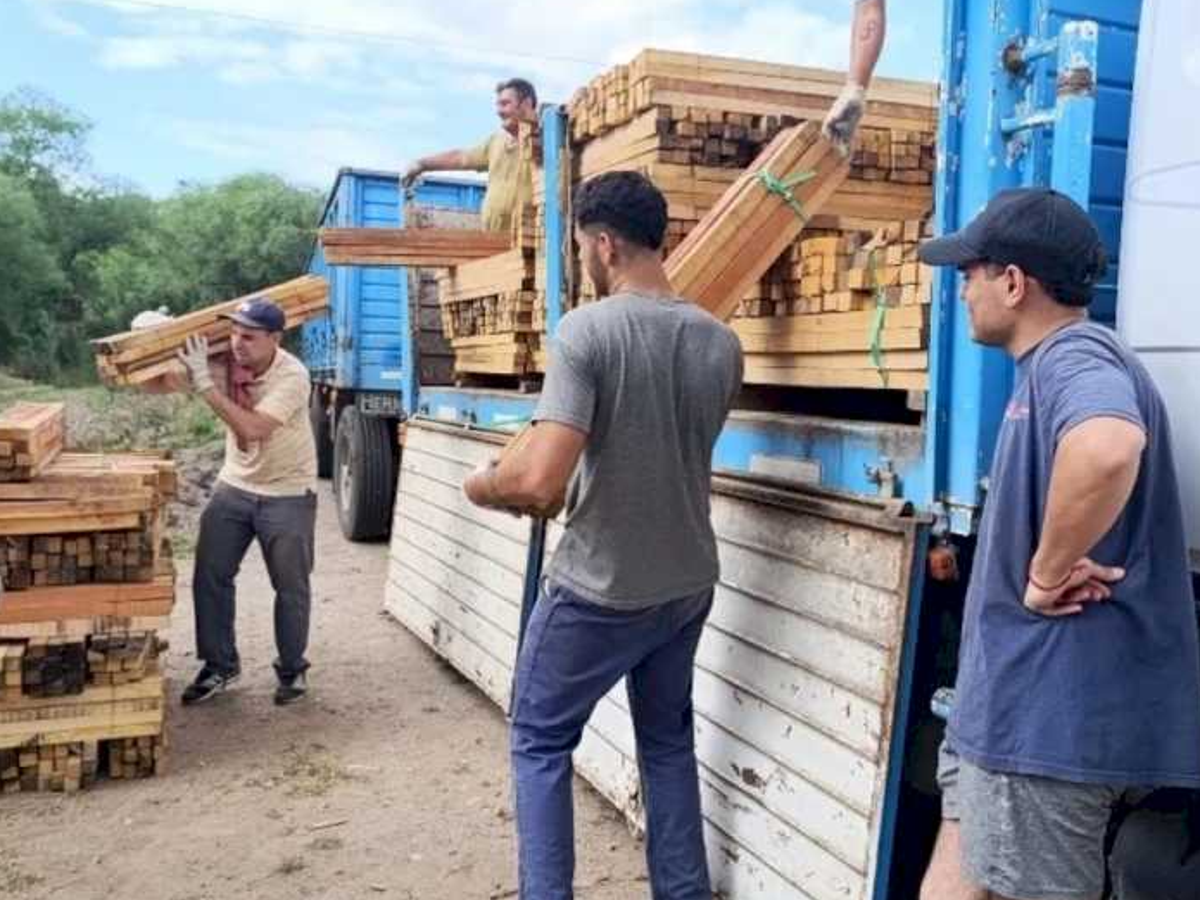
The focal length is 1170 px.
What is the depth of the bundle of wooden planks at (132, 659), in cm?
445.7
